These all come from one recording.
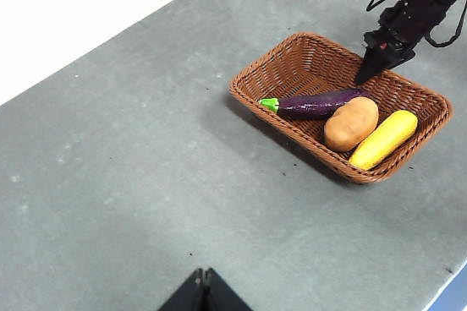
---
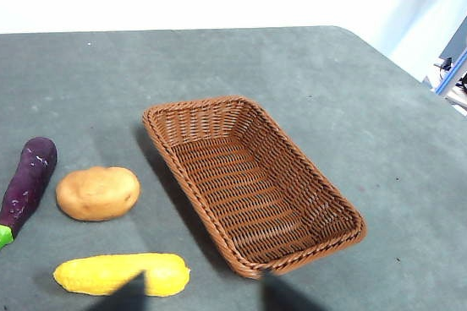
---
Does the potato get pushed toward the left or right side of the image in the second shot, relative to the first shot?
Left
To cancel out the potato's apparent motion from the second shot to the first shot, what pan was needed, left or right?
Right
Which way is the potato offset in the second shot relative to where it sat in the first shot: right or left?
Left
